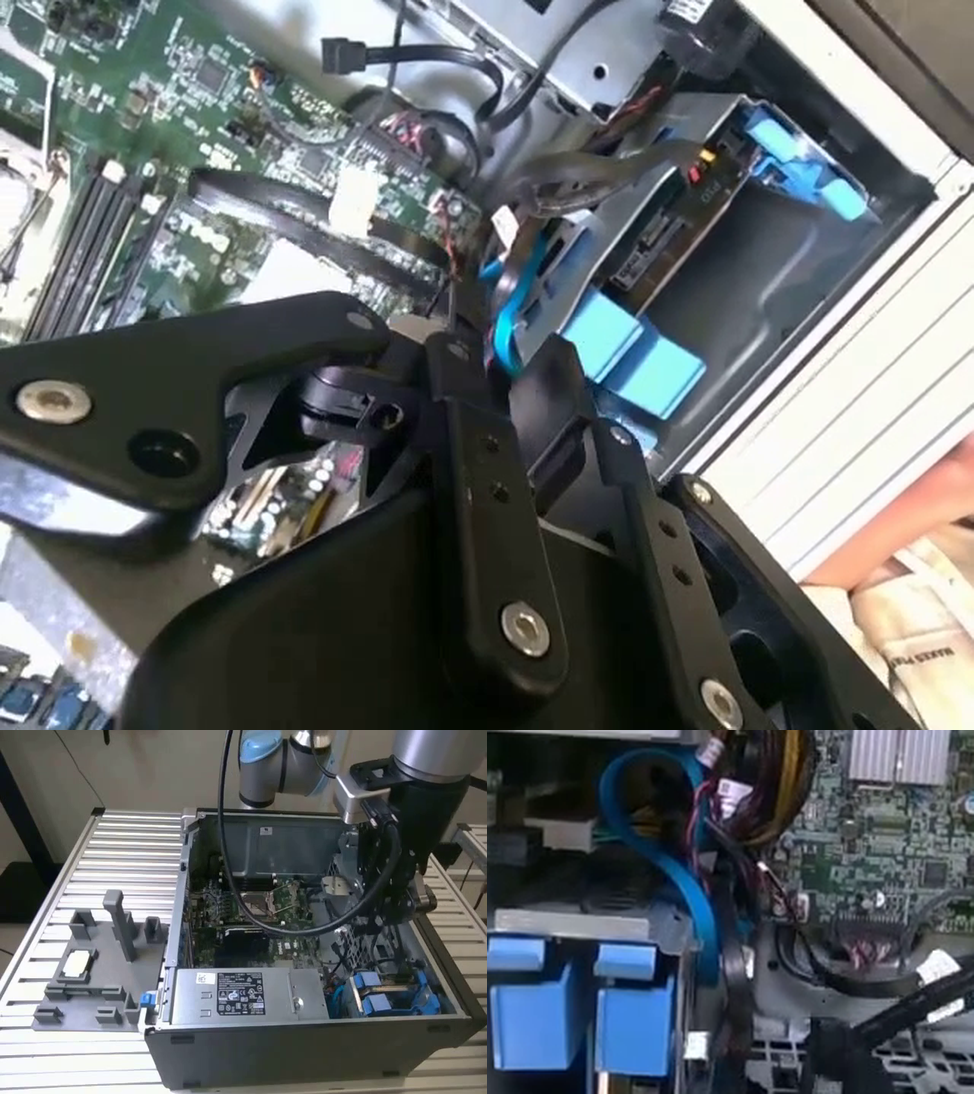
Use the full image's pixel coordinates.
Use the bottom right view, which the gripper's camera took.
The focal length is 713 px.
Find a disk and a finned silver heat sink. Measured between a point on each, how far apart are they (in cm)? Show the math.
Disk: pixel (543, 1011), depth ~ 20.4 cm
Finned silver heat sink: pixel (901, 734), depth ~ 31.5 cm
Gap in the image plane ~ 16.2 cm
Depth gap = 31.5 - 20.4 = 11.1 cm
Total distance = sqrt(gap in the image plane**2 + depth gap**2) = sqrt(16.2**2 + 11.1**2) = 19.6 cm
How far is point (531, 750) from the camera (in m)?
0.22
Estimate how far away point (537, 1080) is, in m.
0.31
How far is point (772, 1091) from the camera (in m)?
0.30
